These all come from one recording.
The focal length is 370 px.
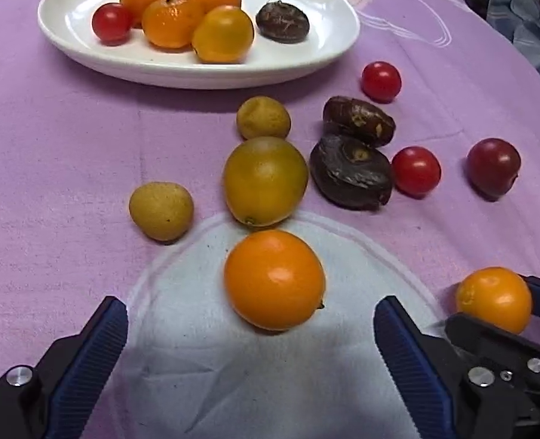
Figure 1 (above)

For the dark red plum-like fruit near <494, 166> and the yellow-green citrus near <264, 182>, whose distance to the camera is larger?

dark red plum-like fruit

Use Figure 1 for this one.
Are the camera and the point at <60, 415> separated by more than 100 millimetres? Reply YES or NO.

NO

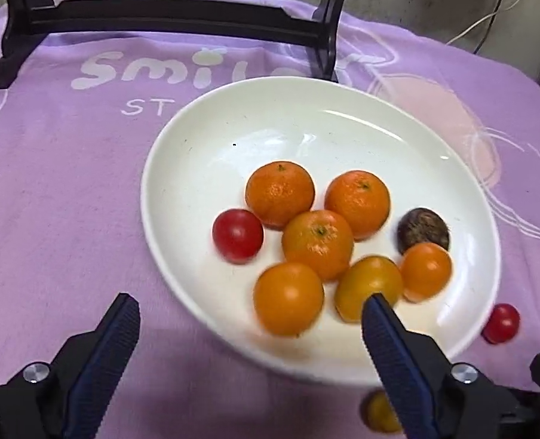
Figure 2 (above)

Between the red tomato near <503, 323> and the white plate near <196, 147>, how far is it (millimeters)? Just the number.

256

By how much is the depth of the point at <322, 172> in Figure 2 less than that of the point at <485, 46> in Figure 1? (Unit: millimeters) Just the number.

87

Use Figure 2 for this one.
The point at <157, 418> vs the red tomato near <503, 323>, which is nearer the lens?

point at <157, 418>

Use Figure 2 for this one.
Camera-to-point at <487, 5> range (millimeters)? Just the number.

817

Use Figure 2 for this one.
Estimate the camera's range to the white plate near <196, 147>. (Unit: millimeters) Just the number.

260

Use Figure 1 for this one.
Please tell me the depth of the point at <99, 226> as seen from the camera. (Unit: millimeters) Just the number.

155

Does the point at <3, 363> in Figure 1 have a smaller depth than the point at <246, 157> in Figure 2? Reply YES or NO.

YES

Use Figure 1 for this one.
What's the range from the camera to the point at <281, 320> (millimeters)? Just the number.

127

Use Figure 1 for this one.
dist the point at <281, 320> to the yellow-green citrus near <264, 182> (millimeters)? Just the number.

57

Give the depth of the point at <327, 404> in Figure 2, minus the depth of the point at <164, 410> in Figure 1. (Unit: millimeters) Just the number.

66

